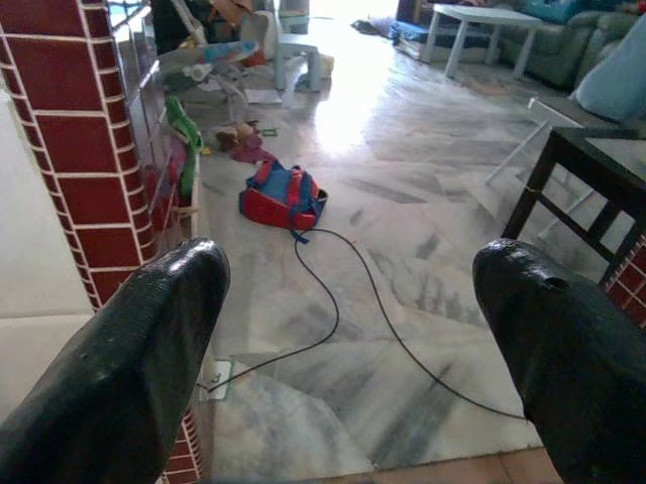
[request] Range to the point at 210,296 in inches?
[reply] Somewhere near 3.6 inches.
[request] Range to the point at 453,369 in inches?
[reply] Somewhere near 39.1 inches.
[request] Range to the point at 339,269 in inches?
[reply] Somewhere near 47.7 inches.
[request] Range to the point at 406,420 in inches?
[reply] Somewhere near 34.9 inches.
[request] Range to the point at 118,323 in inches?
[reply] Somewhere near 2.5 inches.
[request] Range to the point at 106,246 in inches?
[reply] Somewhere near 14.0 inches.
[request] Estimate the camera's range to the point at 130,128. Report lengths in inches.
[reply] 12.5 inches.
[request] Distance between the point at 453,369 and the point at 130,128 please
Report lengths in inches.
[reply] It's about 35.6 inches.
